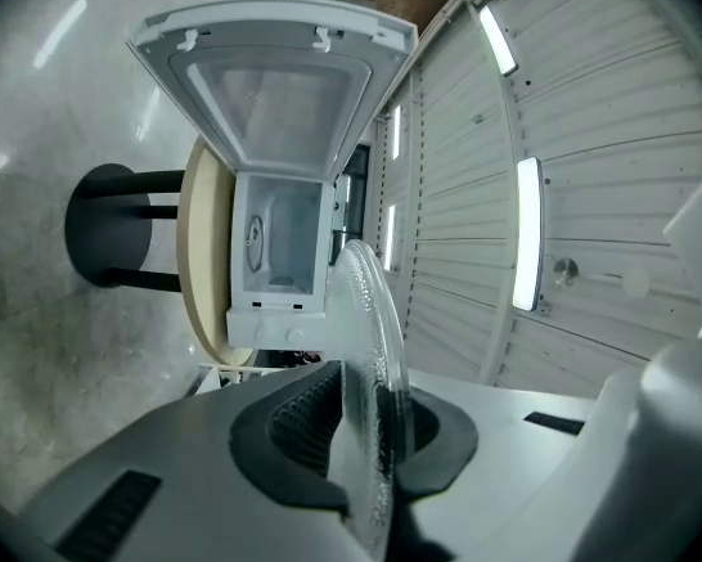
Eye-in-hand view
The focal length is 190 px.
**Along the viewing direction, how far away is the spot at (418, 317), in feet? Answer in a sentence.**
From the viewpoint of this photo, the spot at (418, 317) is 10.4 ft away.

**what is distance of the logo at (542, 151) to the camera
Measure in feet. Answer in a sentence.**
I can't find the logo in this picture.

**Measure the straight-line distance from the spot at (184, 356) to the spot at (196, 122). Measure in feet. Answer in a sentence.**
The spot at (196, 122) lies at a distance from the spot at (184, 356) of about 6.1 ft.

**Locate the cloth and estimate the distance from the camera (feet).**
I can't tell, because I don't see any cloth.

